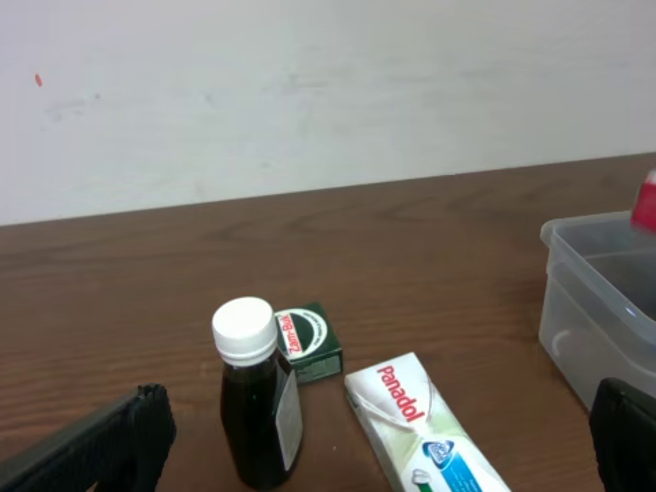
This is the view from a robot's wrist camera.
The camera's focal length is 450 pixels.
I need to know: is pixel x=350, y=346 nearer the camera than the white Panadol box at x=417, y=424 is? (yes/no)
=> No.
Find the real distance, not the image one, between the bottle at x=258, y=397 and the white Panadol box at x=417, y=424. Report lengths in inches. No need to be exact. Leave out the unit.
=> 4
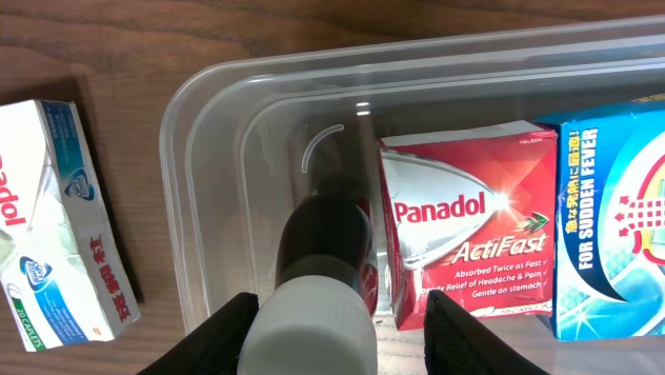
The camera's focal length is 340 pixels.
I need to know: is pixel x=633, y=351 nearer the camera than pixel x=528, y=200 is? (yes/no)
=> No.
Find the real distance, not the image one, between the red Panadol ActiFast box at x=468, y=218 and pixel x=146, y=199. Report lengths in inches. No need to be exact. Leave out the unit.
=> 6
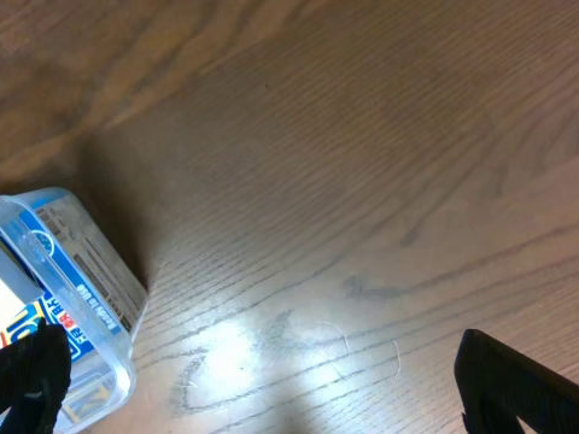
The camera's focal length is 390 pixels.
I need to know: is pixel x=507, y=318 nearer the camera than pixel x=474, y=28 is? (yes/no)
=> No.
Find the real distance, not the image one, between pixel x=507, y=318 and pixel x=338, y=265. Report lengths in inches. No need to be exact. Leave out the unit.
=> 6
